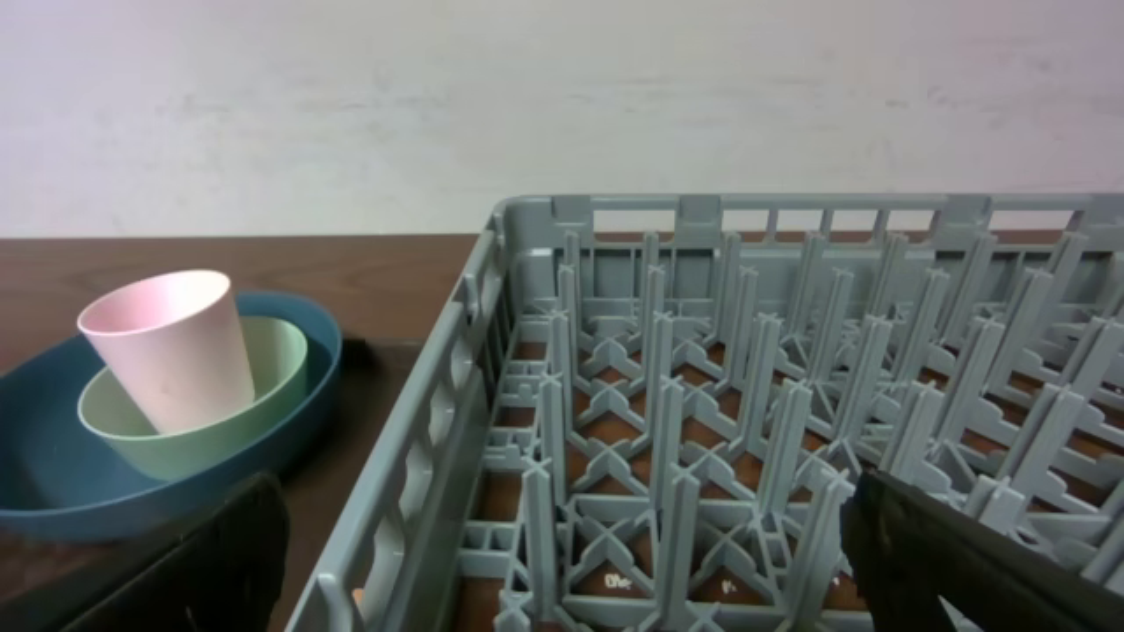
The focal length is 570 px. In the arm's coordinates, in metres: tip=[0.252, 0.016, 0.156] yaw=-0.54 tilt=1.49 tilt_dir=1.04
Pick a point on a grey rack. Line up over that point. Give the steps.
Grey rack: at (692, 367)
Going straight down, the gripper lands: below the picture
Error right in the picture ≈ 0.082 m
Error up in the picture ≈ 0.259 m
Picture right, in the arm's axes = (cos(yaw), sin(yaw)) = (cos(-0.54), sin(-0.54)) = (0.858, -0.514)
Picture up, in the arm's axes = (-sin(yaw), cos(yaw)) = (0.514, 0.858)
Move = error right * picture right + error up * picture up = 0.082 * (0.858, -0.514) + 0.259 * (0.514, 0.858) = (0.203, 0.180) m
New position = tip + move = (0.252, 0.016) + (0.203, 0.180) = (0.455, 0.196) m
Length of the move = sqrt(0.203^2 + 0.180^2) = 0.271 m
Lined up already (within 0.02 m)? 0.271 >= 0.02, so no
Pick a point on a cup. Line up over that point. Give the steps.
Cup: at (162, 330)
Going straight down, the gripper lands: below the picture
Error right in the picture ≈ -0.209 m
Error up in the picture ≈ 0.183 m
Picture right, in the arm's axes = (cos(yaw), sin(yaw)) = (cos(-0.54), sin(-0.54)) = (0.858, -0.514)
Picture up, in the arm's axes = (-sin(yaw), cos(yaw)) = (0.514, 0.858)
Move = error right * picture right + error up * picture up = -0.209 * (0.858, -0.514) + 0.183 * (0.514, 0.858) = (-0.085, 0.264) m
New position = tip + move = (0.252, 0.016) + (-0.085, 0.264) = (0.167, 0.280) m
Length of the move = sqrt((-0.085)^2 + 0.264^2) = 0.277 m
Lined up already (within 0.02 m)? 0.277 >= 0.02, so no
